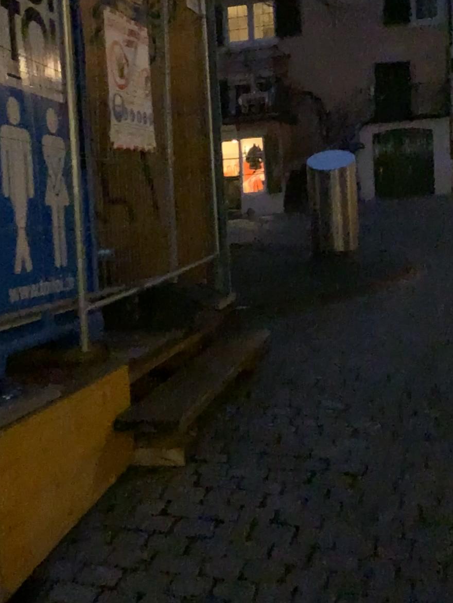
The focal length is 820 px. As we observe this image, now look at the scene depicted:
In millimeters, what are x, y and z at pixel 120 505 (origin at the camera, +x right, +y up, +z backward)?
(-400, -765, -3102)

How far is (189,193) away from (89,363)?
183 centimetres

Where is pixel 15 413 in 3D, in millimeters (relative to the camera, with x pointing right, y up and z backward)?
(-662, -351, -2567)

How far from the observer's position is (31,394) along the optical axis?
280 centimetres

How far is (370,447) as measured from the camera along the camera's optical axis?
3.61m

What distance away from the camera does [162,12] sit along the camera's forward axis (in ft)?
13.9

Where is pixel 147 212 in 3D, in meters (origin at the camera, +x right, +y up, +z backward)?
(-0.40, 0.45, -4.11)

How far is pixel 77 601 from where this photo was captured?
247cm

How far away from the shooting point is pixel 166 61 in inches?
170

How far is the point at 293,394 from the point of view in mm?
4352

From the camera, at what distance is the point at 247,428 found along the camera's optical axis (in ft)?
12.7

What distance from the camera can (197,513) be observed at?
9.94 ft

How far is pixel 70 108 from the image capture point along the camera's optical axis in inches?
126

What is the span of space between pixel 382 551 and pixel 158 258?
6.72 ft
